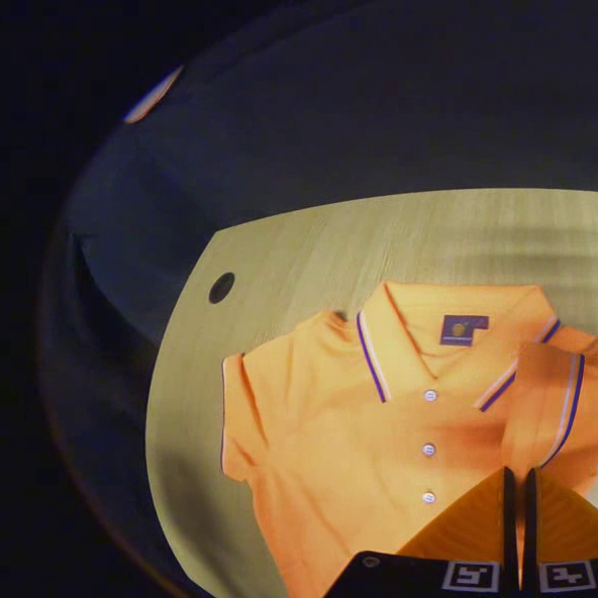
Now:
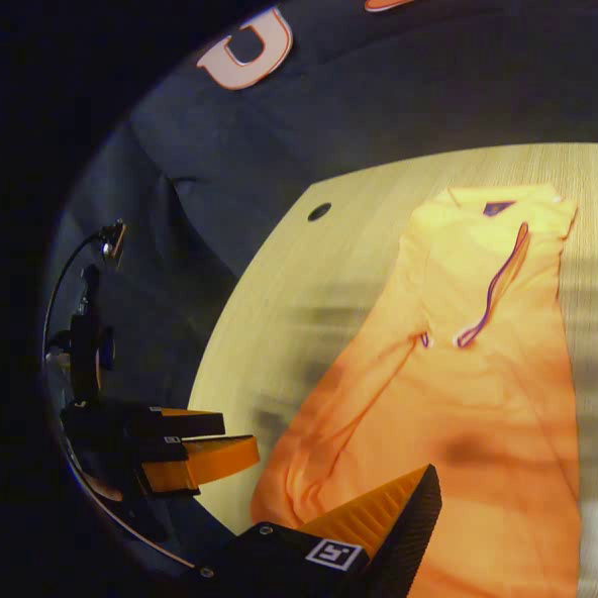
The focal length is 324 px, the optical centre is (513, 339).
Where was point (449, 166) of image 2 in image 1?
[384, 218]
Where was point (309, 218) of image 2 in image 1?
[211, 298]
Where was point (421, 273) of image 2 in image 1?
[369, 439]
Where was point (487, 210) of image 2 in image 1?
[447, 330]
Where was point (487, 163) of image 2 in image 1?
[438, 216]
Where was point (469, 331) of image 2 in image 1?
hidden
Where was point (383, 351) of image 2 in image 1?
hidden
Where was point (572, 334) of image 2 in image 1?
hidden
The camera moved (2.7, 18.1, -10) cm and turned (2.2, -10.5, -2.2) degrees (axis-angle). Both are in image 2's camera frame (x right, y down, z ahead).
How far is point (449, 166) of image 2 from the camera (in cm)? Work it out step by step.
Match in image 1: (384, 218)
Lens distortion: too large to triangulate
Depth by eye ~ 47.7 cm
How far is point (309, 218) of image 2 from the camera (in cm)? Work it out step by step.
Match in image 1: (211, 298)
Lens distortion: too large to triangulate
Depth by eye ~ 47.2 cm
